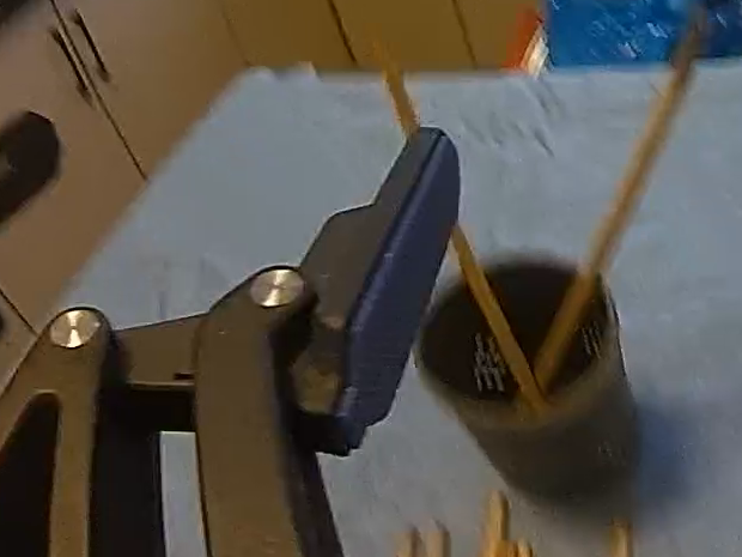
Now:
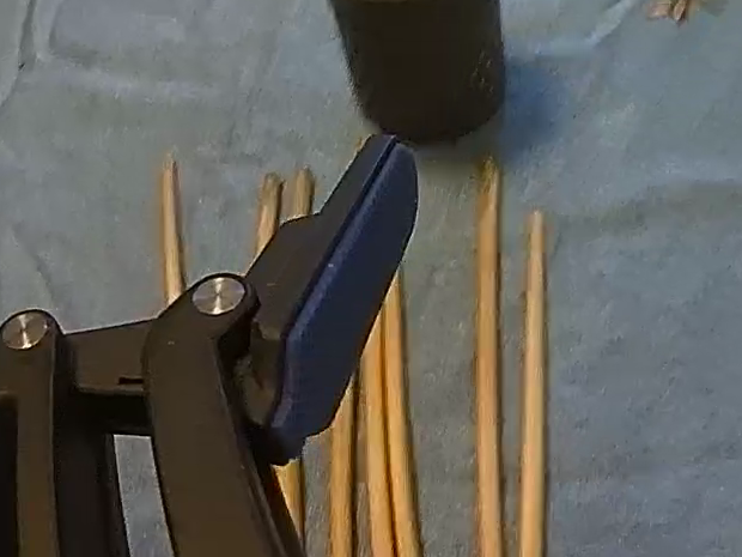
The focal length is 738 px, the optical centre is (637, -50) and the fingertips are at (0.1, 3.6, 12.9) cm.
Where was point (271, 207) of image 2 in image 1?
out of view
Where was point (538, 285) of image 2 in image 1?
out of view
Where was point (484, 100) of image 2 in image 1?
[614, 465]
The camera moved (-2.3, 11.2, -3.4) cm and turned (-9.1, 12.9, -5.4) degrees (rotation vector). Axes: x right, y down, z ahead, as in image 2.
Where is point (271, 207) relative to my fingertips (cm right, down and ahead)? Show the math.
Match in image 1: out of view, so can't triangulate
Depth by eye ~ 27.5 cm
Right of the camera ~ -15.7 cm
Down from the camera ~ 11.1 cm
From the fingertips = (right, down, depth) - fingertips = (-15.7, 11.1, 27.5) - (0.1, 3.6, 12.9) = (-15.8, 7.5, 14.6) cm
Would closing now pinch that exact spot? no
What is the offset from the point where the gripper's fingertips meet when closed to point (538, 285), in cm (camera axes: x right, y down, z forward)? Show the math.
Match in image 1: out of view, so can't triangulate
Depth by eye ~ 26.2 cm
Right of the camera ~ -3.8 cm
Down from the camera ~ 12.9 cm
From the fingertips = (right, down, depth) - fingertips = (-3.8, 12.9, 26.2) - (0.1, 3.6, 12.9) = (-3.9, 9.3, 13.3) cm
Would closing now pinch that exact spot? no
